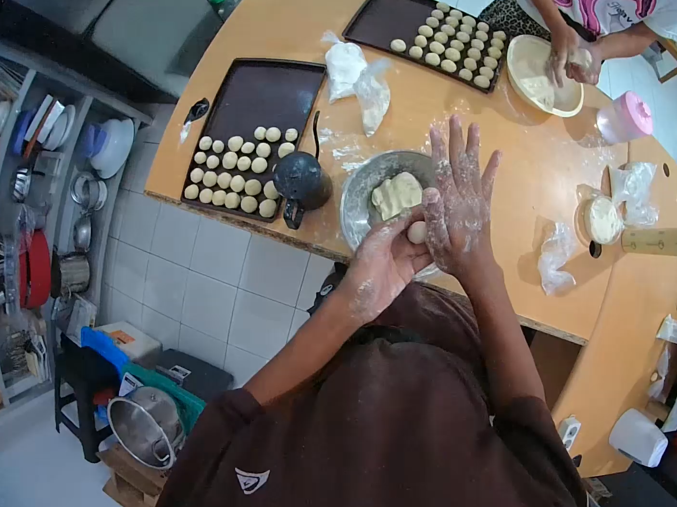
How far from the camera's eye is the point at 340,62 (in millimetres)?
540

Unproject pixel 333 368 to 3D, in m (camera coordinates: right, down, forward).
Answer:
(-0.007, 0.128, 0.313)

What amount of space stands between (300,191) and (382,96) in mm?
267

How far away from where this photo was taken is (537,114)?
21.05 inches

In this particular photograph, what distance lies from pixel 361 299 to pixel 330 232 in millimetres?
295

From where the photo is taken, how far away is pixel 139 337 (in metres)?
1.290

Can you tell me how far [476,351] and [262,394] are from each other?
11.15 inches

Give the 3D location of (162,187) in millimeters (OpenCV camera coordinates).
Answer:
(-419, -162, 603)

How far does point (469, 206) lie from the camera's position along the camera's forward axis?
11.45 inches

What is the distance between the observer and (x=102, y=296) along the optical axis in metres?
1.354

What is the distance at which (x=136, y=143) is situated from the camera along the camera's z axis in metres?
1.325

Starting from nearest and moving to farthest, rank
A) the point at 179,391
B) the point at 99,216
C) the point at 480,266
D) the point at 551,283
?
the point at 480,266 < the point at 551,283 < the point at 179,391 < the point at 99,216

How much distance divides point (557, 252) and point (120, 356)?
1.651m

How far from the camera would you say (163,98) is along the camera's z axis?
4.849ft

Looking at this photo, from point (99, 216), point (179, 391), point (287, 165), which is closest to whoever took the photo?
point (287, 165)

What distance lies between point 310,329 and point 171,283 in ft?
4.586

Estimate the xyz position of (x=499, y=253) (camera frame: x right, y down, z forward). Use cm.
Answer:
(32.9, -0.4, 54.6)

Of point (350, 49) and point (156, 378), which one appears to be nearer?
point (350, 49)

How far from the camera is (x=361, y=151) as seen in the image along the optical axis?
0.574m

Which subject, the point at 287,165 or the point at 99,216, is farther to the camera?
the point at 99,216

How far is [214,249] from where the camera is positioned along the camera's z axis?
137.9cm

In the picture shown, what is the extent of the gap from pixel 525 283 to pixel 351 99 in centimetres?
55.3
